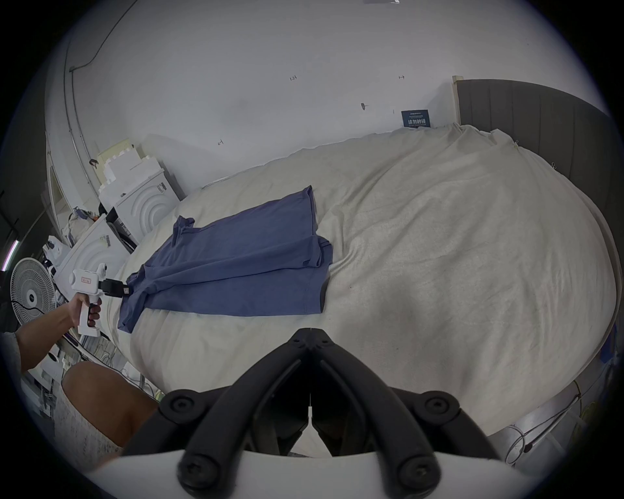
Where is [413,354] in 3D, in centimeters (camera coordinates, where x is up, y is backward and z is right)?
(-10.0, -13.9, 9.6)

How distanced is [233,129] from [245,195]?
786mm

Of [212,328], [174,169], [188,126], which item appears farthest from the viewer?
[174,169]

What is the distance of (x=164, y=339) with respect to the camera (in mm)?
236

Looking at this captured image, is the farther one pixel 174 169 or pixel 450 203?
pixel 174 169

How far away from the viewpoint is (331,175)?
486mm

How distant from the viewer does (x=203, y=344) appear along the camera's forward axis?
0.705 ft

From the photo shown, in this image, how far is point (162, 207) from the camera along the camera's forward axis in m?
1.123

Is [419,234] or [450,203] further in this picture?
[450,203]

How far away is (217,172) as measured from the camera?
1236 mm

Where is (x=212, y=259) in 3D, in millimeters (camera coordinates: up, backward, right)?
(-20, -353, -210)

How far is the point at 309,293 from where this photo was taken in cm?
22.8

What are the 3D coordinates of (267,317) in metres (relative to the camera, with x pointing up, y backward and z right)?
(-0.087, -0.223, -0.058)

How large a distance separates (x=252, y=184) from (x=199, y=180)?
3.240 feet

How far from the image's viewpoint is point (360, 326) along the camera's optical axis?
0.592 feet

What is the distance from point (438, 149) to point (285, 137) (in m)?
0.908

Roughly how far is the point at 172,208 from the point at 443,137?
1.814 m

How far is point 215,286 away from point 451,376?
355 millimetres

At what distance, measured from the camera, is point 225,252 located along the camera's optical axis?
0.359 meters

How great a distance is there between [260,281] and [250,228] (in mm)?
169

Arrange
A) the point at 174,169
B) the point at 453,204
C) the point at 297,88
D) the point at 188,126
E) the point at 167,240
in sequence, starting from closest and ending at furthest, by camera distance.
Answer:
the point at 453,204 → the point at 167,240 → the point at 297,88 → the point at 188,126 → the point at 174,169

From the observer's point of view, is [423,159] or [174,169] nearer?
[423,159]

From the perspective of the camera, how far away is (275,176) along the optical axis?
0.658 metres
